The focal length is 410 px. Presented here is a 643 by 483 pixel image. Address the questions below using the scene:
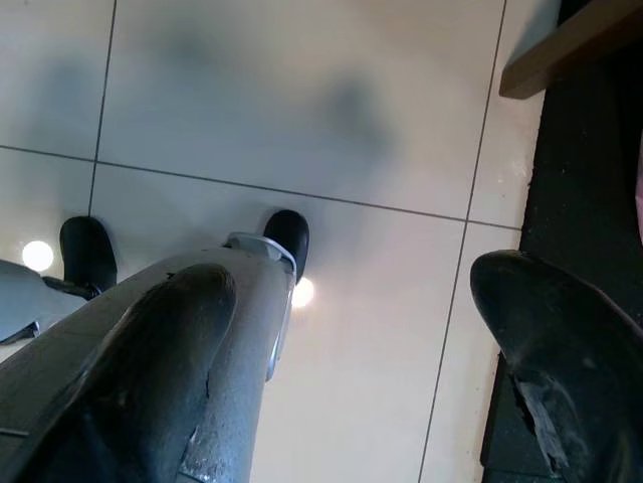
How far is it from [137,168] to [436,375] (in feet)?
1.823

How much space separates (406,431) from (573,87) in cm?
58.8

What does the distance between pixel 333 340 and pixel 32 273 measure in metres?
0.401

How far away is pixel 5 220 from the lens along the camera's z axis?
1.938 feet

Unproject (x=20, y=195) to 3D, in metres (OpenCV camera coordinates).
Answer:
(-0.439, -0.059, 0.590)

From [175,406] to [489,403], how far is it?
0.689 meters

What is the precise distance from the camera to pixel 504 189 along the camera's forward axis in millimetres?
613

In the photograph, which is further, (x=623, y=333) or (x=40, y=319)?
(x=40, y=319)

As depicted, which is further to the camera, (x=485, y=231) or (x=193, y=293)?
(x=485, y=231)

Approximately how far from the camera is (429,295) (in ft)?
2.070

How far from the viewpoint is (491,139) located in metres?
0.610

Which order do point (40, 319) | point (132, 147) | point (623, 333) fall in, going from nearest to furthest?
point (623, 333)
point (40, 319)
point (132, 147)

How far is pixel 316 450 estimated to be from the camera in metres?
0.640

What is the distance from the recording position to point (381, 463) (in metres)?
0.647

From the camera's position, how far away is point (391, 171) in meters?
0.602

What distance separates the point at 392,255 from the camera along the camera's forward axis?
62.5cm

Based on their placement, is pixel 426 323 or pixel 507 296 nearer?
pixel 507 296

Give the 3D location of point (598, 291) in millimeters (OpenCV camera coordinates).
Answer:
(50, 10, 73)

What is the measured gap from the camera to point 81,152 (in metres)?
0.589

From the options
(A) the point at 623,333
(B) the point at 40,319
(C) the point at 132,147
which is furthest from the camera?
(C) the point at 132,147

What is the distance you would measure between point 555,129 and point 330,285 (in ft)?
1.354

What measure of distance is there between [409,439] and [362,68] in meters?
0.577

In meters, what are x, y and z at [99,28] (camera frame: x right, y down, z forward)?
(-0.317, -0.297, 0.579)
